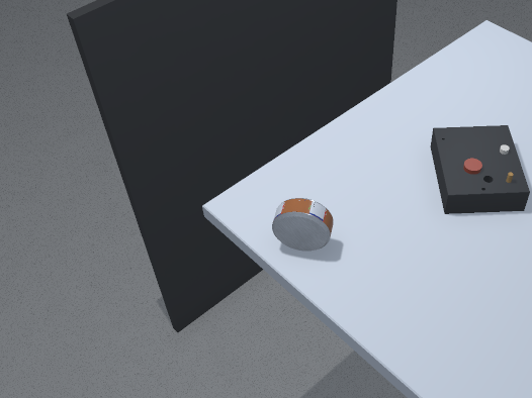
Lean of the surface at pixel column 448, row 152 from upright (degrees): 90 deg
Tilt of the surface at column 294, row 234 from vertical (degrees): 0 deg
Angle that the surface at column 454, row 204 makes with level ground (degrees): 90 deg
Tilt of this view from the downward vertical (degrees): 42 deg
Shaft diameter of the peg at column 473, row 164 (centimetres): 3 cm
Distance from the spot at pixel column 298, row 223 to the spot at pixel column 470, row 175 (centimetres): 28 cm
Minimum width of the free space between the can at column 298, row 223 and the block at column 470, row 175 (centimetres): 18 cm
